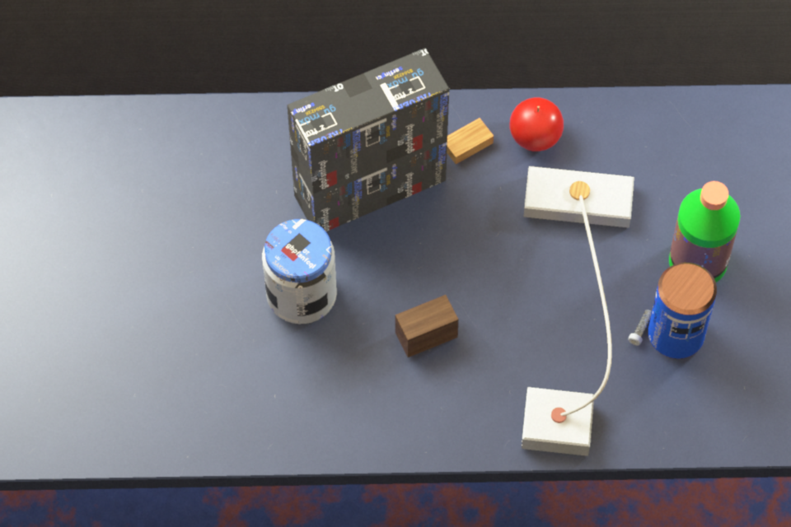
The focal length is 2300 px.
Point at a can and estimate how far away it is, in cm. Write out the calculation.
Location: (682, 310)
Opposite edges: (653, 304), (710, 316)
Span in pixels = √((710 − 653)² + (316 − 304)²) = 58 px
Real span ≈ 6.5 cm
Distance = focal length × real span ÷ span in pixels = 2300 × 6.5 ÷ 58 = 257.8 cm
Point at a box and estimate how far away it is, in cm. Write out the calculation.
Location: (369, 140)
Opposite edges: (293, 173), (447, 110)
Span in pixels = √((447 − 293)² + (173 − 110)²) = 166 px
Real span ≈ 20.0 cm
Distance = focal length × real span ÷ span in pixels = 2300 × 20.0 ÷ 166 = 277.1 cm
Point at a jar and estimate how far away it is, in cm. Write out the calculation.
Location: (299, 272)
Opposite edges: (263, 274), (335, 268)
Span in pixels = √((335 − 263)² + (274 − 268)²) = 72 px
Real span ≈ 8.1 cm
Distance = focal length × real span ÷ span in pixels = 2300 × 8.1 ÷ 72 = 258.8 cm
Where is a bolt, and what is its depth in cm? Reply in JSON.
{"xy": [640, 328], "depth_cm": 267.8}
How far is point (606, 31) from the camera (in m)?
3.318
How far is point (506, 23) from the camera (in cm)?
329.5
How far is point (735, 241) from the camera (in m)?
2.746
